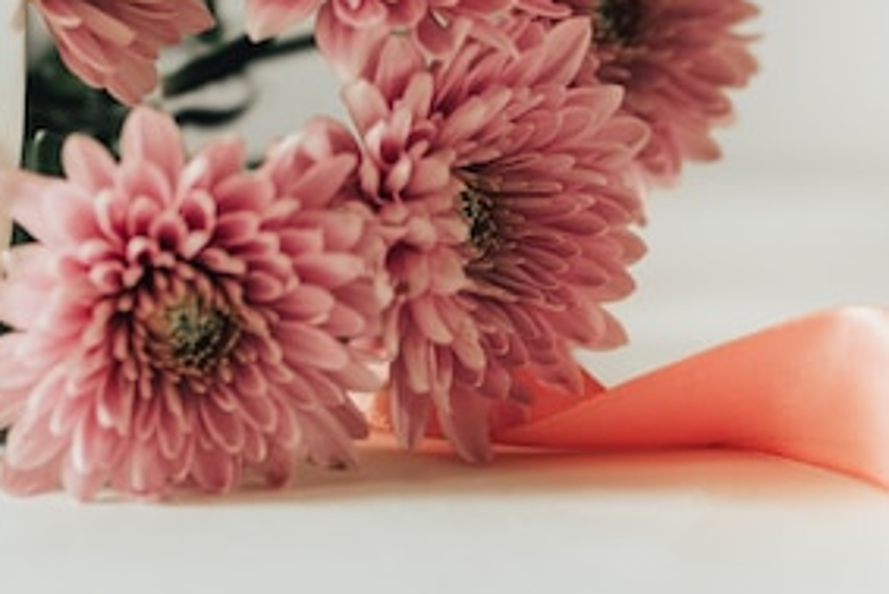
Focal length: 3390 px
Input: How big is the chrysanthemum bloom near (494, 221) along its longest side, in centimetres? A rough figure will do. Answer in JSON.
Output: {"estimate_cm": 6}
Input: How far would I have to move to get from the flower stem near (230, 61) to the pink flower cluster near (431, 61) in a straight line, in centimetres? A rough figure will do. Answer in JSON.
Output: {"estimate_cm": 7}
